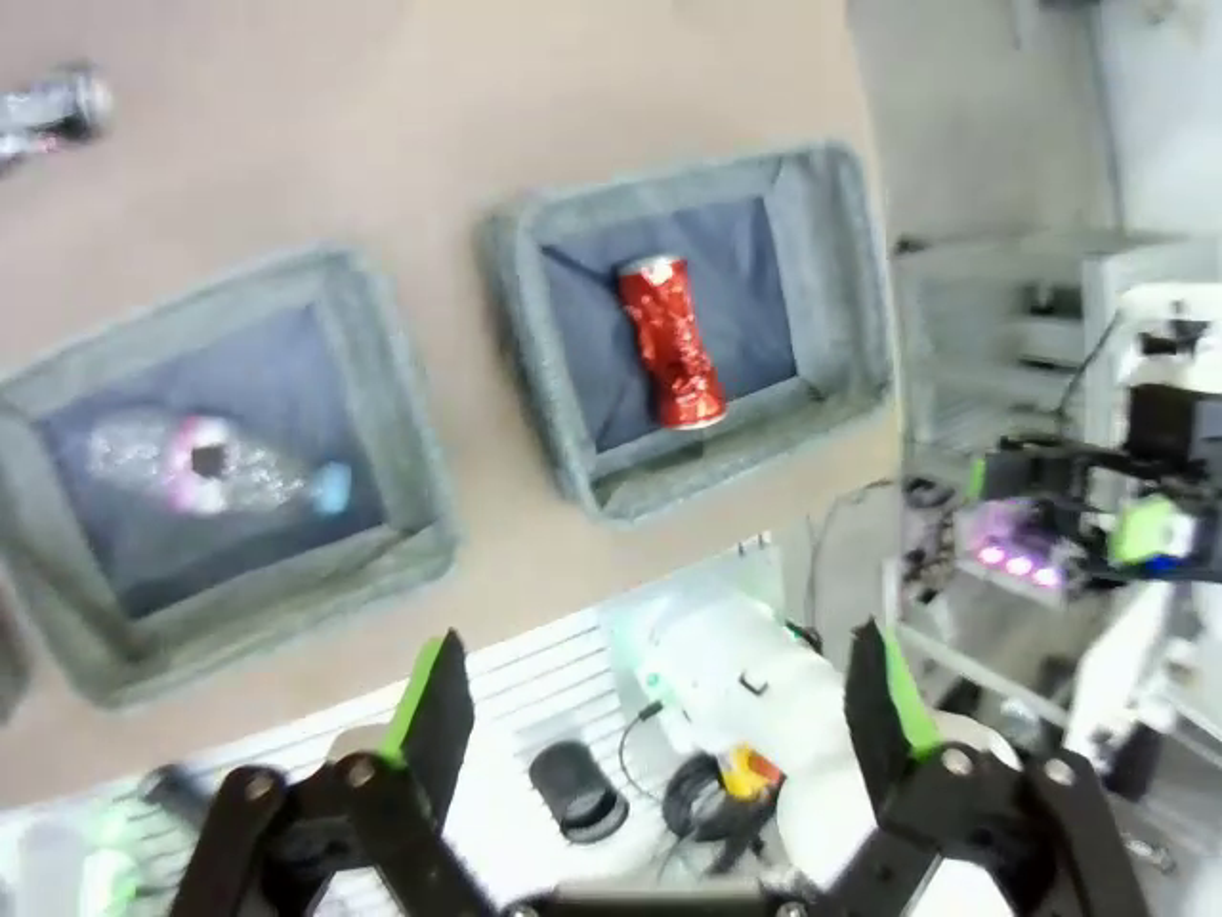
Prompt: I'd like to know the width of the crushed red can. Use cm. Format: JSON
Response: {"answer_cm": 4.4}

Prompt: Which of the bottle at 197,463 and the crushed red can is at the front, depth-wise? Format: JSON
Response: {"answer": "bottle"}

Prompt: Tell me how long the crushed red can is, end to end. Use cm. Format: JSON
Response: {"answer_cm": 12.6}

